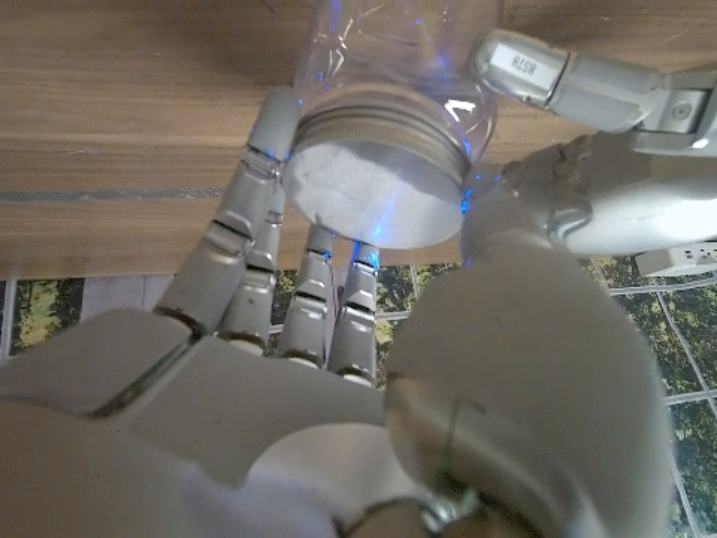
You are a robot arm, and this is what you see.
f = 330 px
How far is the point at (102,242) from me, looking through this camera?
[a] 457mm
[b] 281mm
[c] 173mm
a
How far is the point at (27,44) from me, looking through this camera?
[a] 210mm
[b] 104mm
a
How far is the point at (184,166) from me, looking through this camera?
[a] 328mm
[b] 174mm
a
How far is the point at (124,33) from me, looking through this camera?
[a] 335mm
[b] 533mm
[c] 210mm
c
